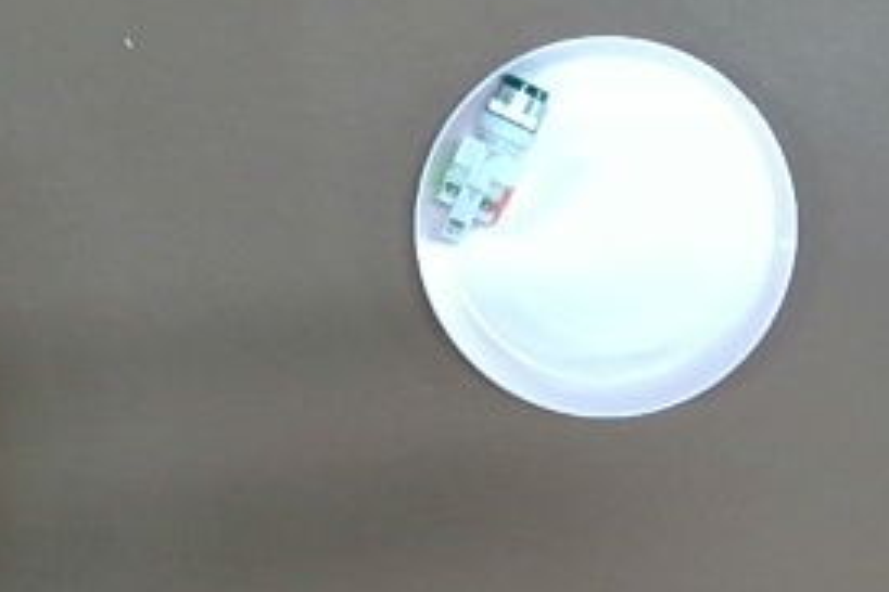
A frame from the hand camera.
Prompt: Set the gripper width for the plate at 630,278: how wide is it? Roughly is fine.
Response: 0.18 meters.

Prompt: If I'm looking through this camera, how far away is the plate at 630,278? Roughly is fine.
Response: 0.62 meters.

